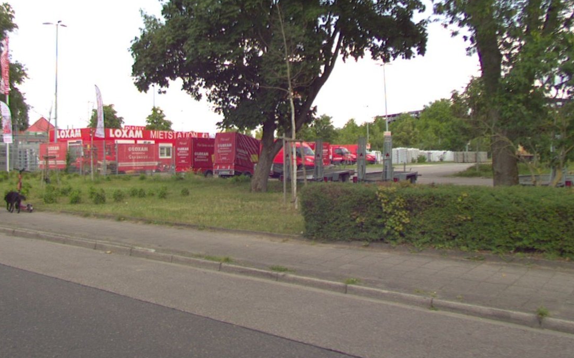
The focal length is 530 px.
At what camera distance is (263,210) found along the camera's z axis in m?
14.8

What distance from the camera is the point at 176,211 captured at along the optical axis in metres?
14.2

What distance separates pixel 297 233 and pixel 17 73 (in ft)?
198

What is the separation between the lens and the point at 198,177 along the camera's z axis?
88.6 ft

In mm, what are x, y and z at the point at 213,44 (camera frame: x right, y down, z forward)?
(-2573, -4504, 17801)

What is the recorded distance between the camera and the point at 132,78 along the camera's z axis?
62.6 feet

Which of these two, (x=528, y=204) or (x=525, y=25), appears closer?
(x=528, y=204)

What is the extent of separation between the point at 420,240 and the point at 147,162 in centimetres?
2855

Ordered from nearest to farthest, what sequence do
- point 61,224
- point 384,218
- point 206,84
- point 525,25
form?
1. point 384,218
2. point 61,224
3. point 525,25
4. point 206,84

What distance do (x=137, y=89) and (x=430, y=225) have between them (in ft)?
48.9

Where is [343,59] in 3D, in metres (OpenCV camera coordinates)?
(2.45, -5.14, 23.28)

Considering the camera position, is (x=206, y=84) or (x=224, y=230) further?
(x=206, y=84)

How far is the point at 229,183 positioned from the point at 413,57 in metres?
9.76

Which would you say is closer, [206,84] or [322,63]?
[322,63]

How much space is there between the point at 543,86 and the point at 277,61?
7820 millimetres

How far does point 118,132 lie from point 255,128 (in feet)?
94.2

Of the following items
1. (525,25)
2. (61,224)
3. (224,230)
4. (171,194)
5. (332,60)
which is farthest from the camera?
(171,194)

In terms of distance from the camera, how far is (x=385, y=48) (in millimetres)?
21167

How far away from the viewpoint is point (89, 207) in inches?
588

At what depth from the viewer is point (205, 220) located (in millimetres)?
11803

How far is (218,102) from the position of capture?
881 inches

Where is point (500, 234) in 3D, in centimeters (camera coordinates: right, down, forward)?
(292, 73, 769)

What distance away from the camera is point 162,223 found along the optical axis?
453 inches
